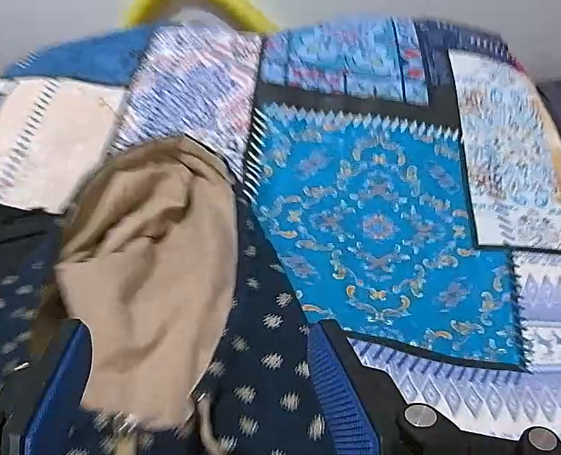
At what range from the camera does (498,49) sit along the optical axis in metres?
0.520

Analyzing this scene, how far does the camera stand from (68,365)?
0.285ft

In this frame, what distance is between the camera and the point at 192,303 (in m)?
0.279

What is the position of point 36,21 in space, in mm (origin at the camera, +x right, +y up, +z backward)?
(-758, 676, -1149)

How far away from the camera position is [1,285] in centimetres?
27.3

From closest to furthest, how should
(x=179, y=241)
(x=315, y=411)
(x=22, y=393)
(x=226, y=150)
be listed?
(x=22, y=393), (x=315, y=411), (x=179, y=241), (x=226, y=150)

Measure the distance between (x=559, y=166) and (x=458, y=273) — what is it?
0.210 m

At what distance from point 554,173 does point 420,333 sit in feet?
0.875

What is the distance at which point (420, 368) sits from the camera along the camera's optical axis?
28.6cm

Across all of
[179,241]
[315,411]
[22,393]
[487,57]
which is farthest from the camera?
[487,57]

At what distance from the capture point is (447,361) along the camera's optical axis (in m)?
0.294

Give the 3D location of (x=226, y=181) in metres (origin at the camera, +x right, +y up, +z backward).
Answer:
(-0.044, 0.038, -0.357)

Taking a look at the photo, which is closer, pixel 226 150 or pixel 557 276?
pixel 557 276

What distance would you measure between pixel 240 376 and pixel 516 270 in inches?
10.31

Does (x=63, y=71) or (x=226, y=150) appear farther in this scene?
(x=63, y=71)

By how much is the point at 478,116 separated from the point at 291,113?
21.6 cm

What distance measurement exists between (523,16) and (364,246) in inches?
47.17

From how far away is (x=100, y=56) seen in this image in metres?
0.521

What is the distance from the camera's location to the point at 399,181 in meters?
0.419

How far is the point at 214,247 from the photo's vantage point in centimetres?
31.7

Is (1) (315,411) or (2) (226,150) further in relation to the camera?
(2) (226,150)

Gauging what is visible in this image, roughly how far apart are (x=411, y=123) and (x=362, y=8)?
2.873 feet

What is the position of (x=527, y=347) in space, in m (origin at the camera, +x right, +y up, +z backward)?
(0.202, -0.094, -0.305)
